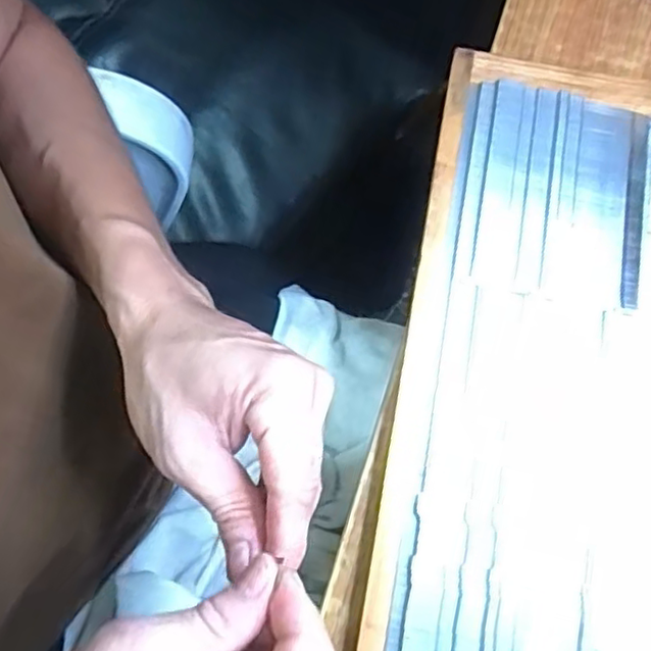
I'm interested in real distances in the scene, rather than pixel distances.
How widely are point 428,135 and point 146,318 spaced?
60.3 cm

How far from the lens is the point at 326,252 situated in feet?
2.731

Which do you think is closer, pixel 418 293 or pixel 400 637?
pixel 400 637

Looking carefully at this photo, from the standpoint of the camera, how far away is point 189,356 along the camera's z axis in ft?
0.947

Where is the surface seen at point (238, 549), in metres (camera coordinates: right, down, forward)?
(-0.036, 0.093, 0.286)

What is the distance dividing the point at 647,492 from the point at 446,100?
0.244 metres

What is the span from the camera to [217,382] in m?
0.281

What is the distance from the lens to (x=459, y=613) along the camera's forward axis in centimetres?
32.3

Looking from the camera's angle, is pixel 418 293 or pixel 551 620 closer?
pixel 551 620

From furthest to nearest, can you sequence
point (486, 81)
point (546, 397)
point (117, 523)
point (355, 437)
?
point (355, 437) > point (117, 523) > point (486, 81) > point (546, 397)

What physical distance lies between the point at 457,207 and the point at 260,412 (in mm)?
177

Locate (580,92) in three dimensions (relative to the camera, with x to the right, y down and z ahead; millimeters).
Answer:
(155, -141, 398)

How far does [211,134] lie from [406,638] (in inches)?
26.07

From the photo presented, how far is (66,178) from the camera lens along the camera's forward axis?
0.362 m

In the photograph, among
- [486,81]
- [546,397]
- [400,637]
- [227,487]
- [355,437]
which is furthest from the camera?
[355,437]

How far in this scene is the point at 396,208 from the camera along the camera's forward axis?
78.5 centimetres

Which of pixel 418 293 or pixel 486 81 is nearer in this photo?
pixel 418 293

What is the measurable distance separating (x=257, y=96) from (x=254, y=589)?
27.80 inches

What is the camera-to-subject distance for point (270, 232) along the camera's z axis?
2.763 feet

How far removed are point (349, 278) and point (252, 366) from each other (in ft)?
1.849

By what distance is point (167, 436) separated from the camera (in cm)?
28.3

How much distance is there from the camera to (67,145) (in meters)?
0.373

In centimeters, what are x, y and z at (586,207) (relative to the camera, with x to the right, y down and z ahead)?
(15.3, -6.9, 38.4)
